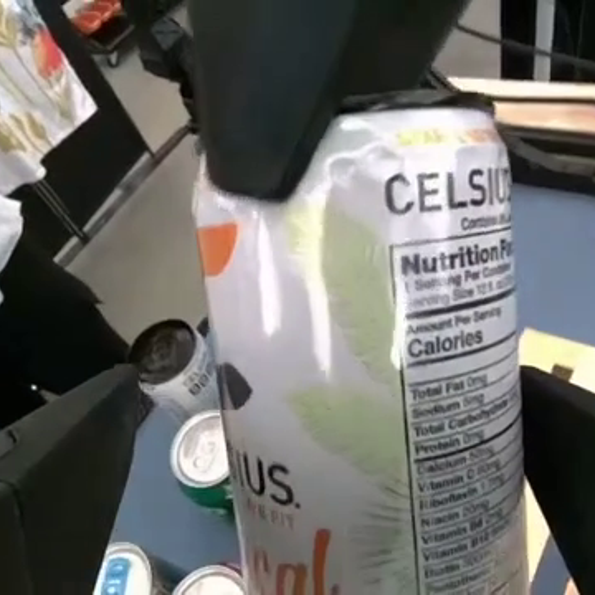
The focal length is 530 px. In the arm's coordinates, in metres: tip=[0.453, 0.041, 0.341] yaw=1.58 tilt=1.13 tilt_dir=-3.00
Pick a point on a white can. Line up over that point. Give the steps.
White can: at (359, 273)
Where the gripper would land: (330, 390)
Offset right in the picture ~ 0.012 m
Offset up in the picture ~ -0.013 m (measured in the arm's xy plane; from this camera angle, the point appears above the landing spot)
Picture right, in the arm's axes = (cos(yaw), sin(yaw)) = (cos(1.58), sin(1.58)) = (-0.009, 1.000)
Picture up, in the arm's axes = (-sin(yaw), cos(yaw)) = (-1.000, -0.009)
Move = offset right * picture right + offset up * picture up = 0.012 * (-0.009, 1.000) + (-0.013) * (-1.000, -0.009) = (0.013, 0.012) m
Goal = tip + move = (0.453, 0.041) + (0.013, 0.012) = (0.466, 0.053) m
Length of the move = sqrt(0.013**2 + 0.012**2) = 0.018 m
Lined up before the move (within 0.02 m)? 0.018 < 0.02, so yes
